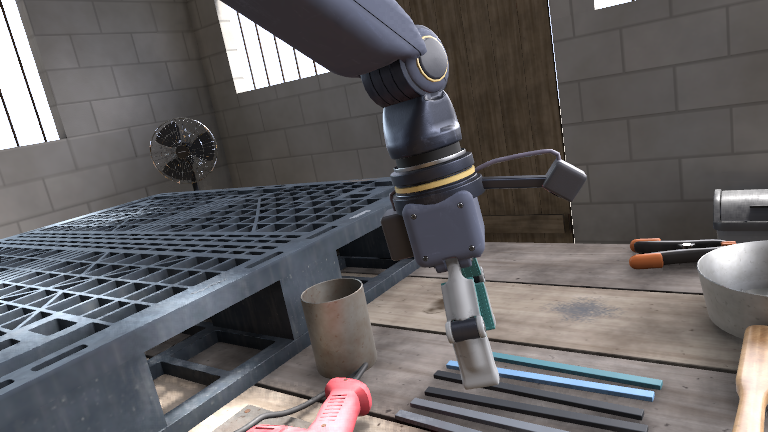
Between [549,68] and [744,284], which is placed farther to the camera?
[549,68]

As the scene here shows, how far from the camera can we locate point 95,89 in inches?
132.97

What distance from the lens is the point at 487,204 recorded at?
2.996 m

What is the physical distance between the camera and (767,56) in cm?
211.1

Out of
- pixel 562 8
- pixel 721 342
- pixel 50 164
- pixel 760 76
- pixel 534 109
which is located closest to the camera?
pixel 721 342

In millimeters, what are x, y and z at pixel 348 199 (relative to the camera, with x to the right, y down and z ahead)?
(-75, -35, 1133)

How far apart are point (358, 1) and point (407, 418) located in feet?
1.458

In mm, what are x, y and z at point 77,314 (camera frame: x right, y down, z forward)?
(-422, 136, 740)

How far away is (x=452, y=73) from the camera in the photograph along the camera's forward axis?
9.470 ft

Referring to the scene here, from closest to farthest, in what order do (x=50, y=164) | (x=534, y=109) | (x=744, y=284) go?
(x=744, y=284)
(x=534, y=109)
(x=50, y=164)

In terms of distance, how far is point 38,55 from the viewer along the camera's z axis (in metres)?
3.145

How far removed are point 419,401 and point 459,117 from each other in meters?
2.467

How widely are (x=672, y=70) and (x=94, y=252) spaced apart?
90.71 inches

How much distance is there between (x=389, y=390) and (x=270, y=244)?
1.089 feet

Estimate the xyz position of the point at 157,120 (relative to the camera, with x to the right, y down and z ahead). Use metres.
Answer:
(-1.566, -0.660, 3.712)

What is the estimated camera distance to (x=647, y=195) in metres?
2.510

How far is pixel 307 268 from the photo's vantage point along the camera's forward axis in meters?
0.832

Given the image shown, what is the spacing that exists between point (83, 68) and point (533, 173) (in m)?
2.777

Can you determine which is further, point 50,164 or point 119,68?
point 119,68

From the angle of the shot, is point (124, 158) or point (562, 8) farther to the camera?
point (124, 158)

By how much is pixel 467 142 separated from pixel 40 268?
7.474ft

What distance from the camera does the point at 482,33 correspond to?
273.0cm

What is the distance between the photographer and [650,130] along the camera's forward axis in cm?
242.3
